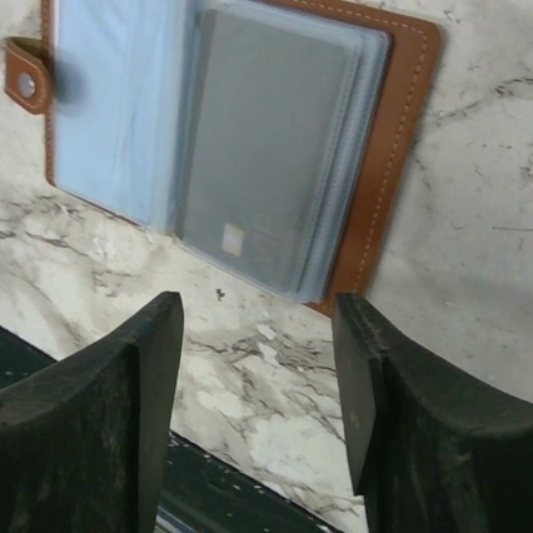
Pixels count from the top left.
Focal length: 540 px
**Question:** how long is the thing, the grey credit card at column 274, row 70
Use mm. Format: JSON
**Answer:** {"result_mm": 86}

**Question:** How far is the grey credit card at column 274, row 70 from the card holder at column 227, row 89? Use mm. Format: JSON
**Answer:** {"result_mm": 19}

